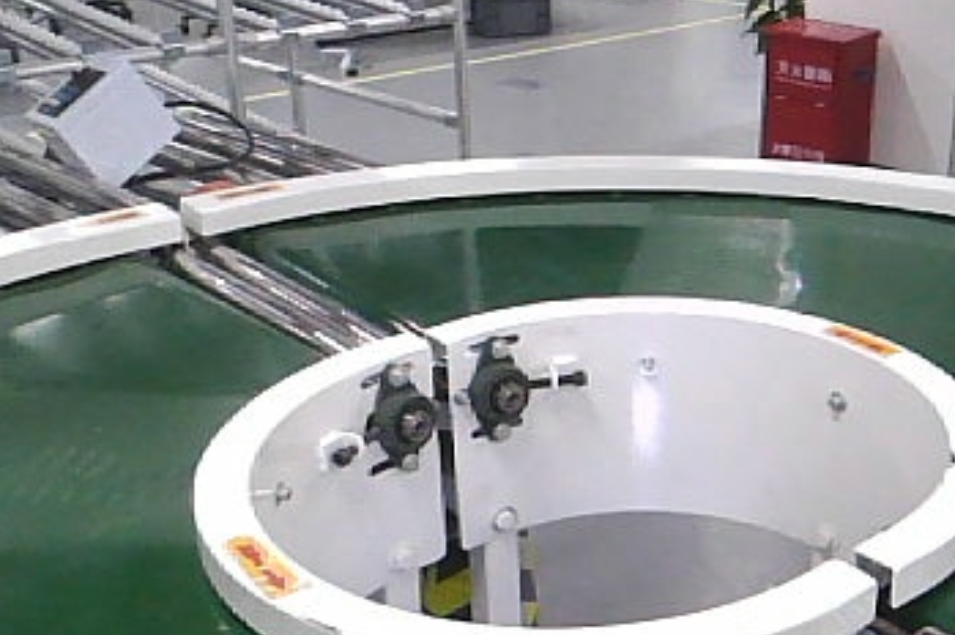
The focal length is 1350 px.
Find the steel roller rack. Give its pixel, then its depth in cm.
(88, 45), 238.0 cm
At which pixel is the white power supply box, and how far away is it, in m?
(108, 113), 1.992 m
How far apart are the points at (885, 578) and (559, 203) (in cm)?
102.2
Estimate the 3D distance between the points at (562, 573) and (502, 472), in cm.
112.6
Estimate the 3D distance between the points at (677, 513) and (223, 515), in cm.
56.5
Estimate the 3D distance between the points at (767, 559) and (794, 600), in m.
1.635
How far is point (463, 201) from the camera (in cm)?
177.5
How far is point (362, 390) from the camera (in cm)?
120.3
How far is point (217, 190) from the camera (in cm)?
169.5
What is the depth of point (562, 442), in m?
1.378
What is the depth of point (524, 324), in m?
1.325
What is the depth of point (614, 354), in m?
1.346
